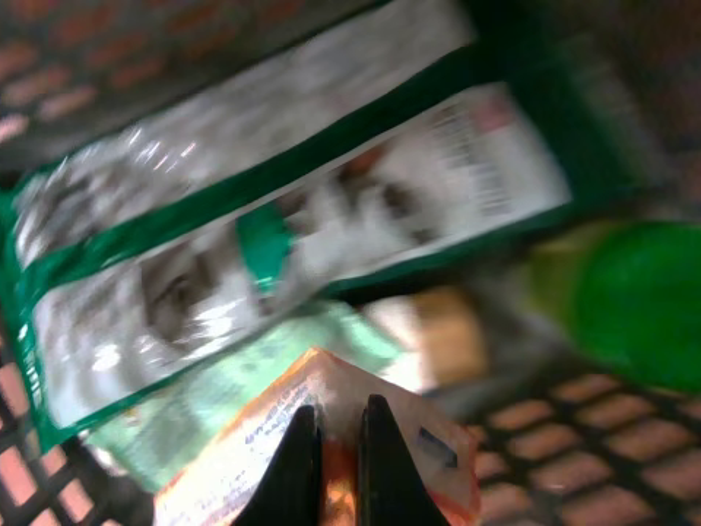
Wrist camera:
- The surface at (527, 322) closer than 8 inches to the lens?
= no
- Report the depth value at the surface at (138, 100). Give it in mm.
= 233
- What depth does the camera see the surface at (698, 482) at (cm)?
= 17.9
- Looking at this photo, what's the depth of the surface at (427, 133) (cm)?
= 21.5
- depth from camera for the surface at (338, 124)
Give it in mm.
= 228
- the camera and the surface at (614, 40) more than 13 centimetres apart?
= yes
